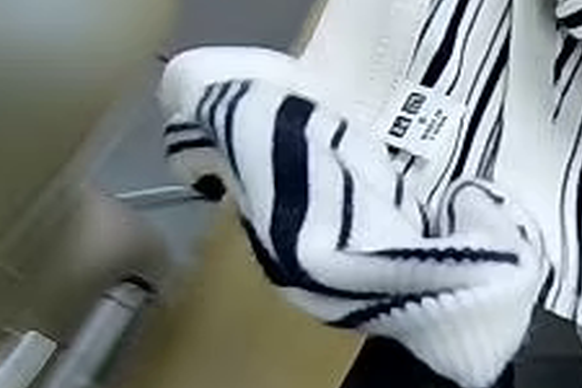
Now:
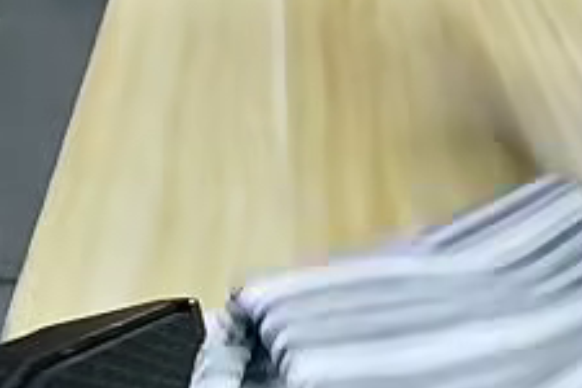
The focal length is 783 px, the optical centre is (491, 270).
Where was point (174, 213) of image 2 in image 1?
hidden
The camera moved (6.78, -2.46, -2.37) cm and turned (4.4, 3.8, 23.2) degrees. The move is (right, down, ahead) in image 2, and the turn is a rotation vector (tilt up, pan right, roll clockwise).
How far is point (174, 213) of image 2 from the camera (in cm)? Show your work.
In image 1: hidden, so can't triangulate
Estimated depth ≈ 31.7 cm
